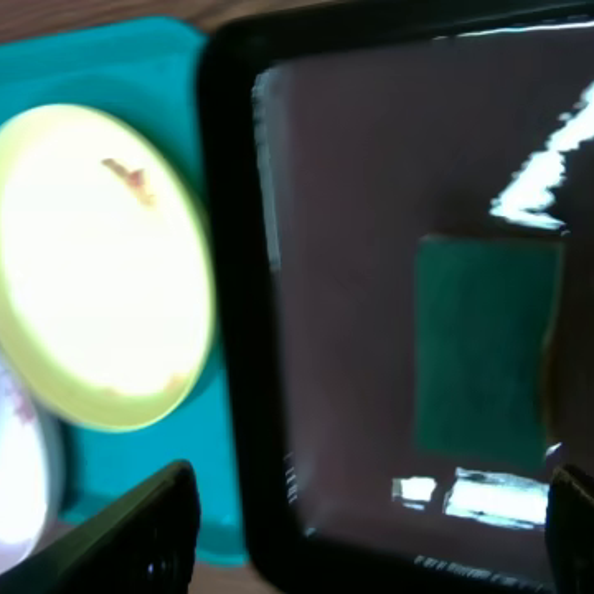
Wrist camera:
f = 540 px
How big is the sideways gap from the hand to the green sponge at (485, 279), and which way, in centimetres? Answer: Right 4.4cm
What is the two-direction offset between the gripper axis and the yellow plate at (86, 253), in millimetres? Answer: Left 172mm; down 39mm
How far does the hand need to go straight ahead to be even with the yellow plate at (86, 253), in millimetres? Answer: 228mm
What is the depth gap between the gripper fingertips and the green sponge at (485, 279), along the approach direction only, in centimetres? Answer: 11.9cm
